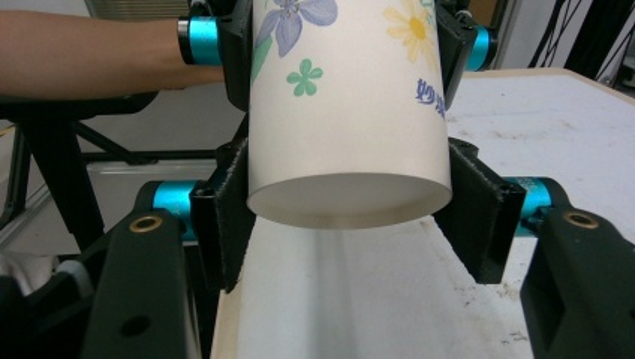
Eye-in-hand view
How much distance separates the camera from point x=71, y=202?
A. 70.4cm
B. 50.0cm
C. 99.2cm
B
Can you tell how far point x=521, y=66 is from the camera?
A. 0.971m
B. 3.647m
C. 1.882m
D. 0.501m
C
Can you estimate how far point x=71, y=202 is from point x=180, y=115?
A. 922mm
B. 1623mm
B
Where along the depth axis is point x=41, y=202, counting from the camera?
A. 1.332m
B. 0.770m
A
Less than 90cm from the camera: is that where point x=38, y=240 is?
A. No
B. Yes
A
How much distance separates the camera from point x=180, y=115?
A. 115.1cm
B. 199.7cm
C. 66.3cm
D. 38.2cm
B
